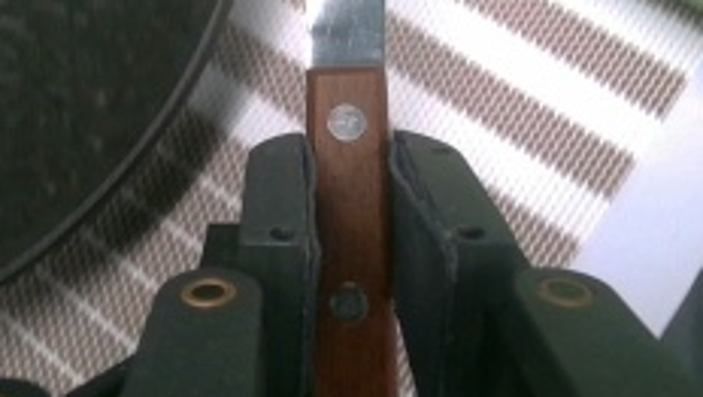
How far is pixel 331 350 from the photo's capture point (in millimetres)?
90

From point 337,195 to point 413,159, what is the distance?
0.46 inches

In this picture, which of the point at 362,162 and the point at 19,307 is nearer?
the point at 362,162

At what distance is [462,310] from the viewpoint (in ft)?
0.245

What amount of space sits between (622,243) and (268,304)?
99 mm

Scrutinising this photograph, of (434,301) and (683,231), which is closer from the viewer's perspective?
(434,301)

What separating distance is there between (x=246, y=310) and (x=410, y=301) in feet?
0.088

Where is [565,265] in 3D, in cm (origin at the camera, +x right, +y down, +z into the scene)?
(4.5, 1.4, 14.6)

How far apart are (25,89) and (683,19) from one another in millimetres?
148

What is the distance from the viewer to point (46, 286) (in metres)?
0.144

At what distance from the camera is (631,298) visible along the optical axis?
14.5cm

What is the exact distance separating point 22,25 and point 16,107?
0.068 ft

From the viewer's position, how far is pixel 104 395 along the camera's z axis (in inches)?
2.44

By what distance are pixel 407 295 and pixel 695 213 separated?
0.090 meters

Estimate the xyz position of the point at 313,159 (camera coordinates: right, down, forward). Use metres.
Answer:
(-0.005, -0.006, 0.092)

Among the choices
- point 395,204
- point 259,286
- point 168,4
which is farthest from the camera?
point 168,4

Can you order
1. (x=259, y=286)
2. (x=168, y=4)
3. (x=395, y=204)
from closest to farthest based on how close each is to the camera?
1. (x=259, y=286)
2. (x=395, y=204)
3. (x=168, y=4)

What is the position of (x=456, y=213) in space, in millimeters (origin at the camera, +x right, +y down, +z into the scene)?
(12, 2, 79)

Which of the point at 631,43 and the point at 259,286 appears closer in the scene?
the point at 259,286

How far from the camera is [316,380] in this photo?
0.293ft

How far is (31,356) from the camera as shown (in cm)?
14.2

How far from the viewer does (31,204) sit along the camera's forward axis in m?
0.127

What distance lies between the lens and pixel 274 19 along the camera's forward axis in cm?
15.3
